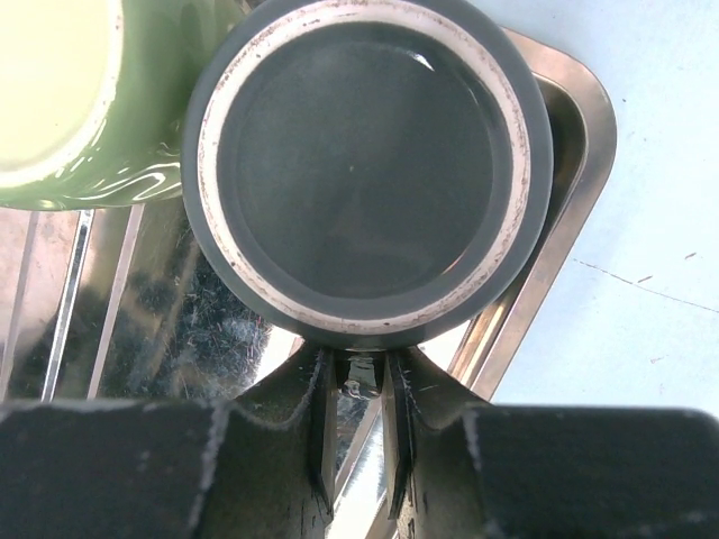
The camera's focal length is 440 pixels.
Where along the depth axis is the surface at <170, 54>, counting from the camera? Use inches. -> Seen from the camera, the surface at <170, 54> lies at a depth of 4.0 inches.
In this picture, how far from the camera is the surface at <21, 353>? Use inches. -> The distance from the camera to the surface at <21, 353> is 8.4 inches.
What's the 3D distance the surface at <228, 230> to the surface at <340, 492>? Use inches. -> Going straight from the surface at <228, 230> to the surface at <340, 492> covers 6.6 inches.
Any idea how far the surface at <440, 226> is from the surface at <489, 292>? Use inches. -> The distance of the surface at <440, 226> from the surface at <489, 292> is about 0.7 inches.
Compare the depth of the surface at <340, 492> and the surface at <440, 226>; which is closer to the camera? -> Of the surface at <440, 226> and the surface at <340, 492>, the one nearer the lens is the surface at <440, 226>.
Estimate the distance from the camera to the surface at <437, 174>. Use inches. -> The camera sees the surface at <437, 174> at a depth of 3.7 inches.
